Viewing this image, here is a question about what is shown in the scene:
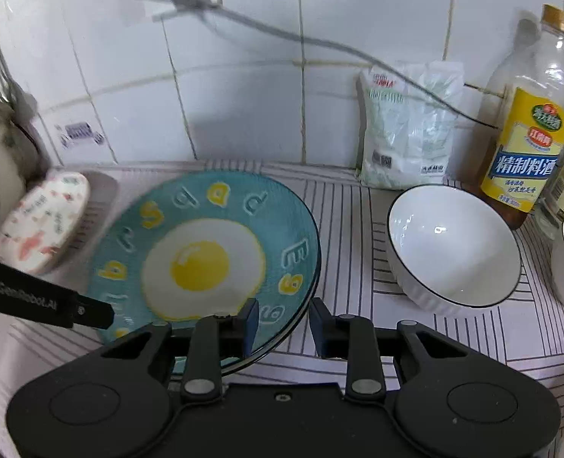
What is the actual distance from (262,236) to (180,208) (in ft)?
0.302

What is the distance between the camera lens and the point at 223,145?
1.170 feet

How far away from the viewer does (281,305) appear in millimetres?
190

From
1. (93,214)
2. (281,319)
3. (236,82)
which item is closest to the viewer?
(281,319)

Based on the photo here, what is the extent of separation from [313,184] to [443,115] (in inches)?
6.49

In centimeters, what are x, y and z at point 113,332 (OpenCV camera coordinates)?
(-12.6, 7.5, 17.2)

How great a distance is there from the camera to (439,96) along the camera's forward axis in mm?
224

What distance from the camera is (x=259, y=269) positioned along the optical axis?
0.224 meters

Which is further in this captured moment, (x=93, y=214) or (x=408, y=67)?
(x=93, y=214)

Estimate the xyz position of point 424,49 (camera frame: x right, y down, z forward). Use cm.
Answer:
(14.6, -18.7, 22.0)

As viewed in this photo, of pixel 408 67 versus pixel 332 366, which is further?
pixel 408 67

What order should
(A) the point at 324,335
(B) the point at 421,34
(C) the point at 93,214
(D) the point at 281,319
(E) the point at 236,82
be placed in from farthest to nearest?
(C) the point at 93,214, (E) the point at 236,82, (B) the point at 421,34, (D) the point at 281,319, (A) the point at 324,335

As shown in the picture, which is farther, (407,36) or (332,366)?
(407,36)

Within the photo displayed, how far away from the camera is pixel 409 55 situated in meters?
0.229

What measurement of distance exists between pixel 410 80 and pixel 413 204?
125 mm

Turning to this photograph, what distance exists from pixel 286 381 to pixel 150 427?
16.1 cm

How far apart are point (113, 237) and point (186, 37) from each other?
0.229 metres

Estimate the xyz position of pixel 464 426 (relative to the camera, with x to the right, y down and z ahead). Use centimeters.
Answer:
(3.6, 3.8, 3.6)

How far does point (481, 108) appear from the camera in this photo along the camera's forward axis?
0.806ft

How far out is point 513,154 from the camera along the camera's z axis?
20.7 centimetres

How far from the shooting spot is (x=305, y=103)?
298 mm

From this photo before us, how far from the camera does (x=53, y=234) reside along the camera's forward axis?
0.294 metres

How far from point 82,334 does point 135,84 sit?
0.992ft
